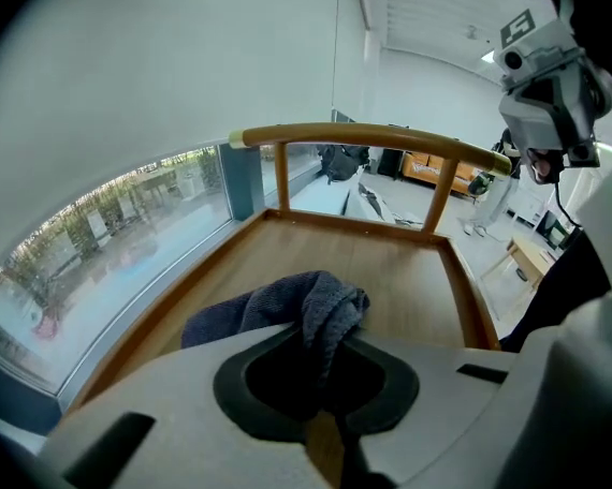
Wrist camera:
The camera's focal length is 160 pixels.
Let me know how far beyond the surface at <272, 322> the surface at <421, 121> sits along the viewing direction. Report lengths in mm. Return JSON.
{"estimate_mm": 2091}

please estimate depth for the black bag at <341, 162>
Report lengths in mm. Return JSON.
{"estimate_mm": 1179}

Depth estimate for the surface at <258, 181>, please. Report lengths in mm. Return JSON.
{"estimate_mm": 554}

